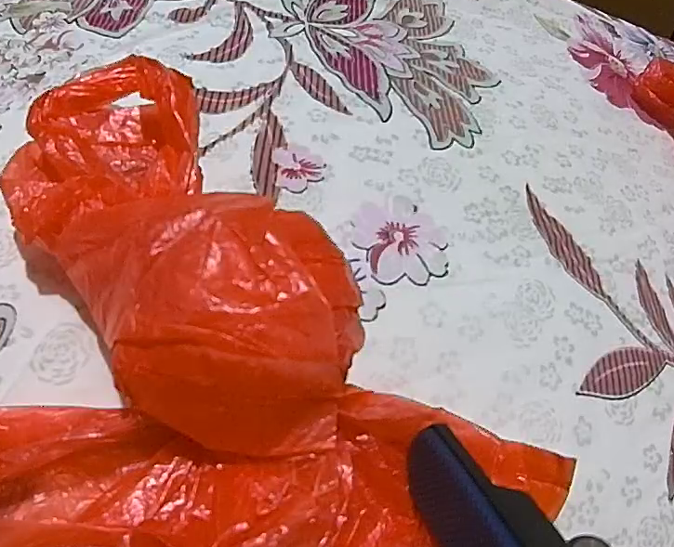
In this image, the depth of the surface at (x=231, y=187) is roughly fifteen centimetres.
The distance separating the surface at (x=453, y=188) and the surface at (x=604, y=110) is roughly twelve centimetres.
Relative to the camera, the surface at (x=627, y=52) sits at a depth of twenty-eight centimetres.
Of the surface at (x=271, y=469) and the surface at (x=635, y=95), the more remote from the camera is the surface at (x=635, y=95).
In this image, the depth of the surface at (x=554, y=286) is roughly sixteen centimetres.
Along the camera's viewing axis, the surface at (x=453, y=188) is seventeen centimetres out.
